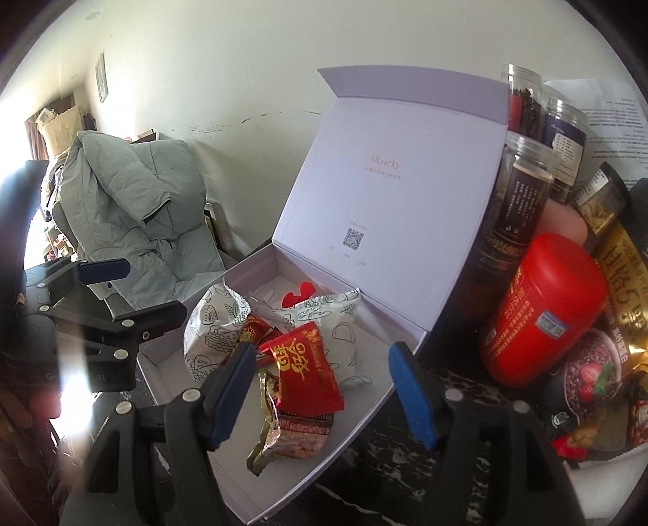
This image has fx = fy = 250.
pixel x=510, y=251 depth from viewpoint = 19.6 cm
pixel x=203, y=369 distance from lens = 21.9 cm
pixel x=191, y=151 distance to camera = 68.3 cm
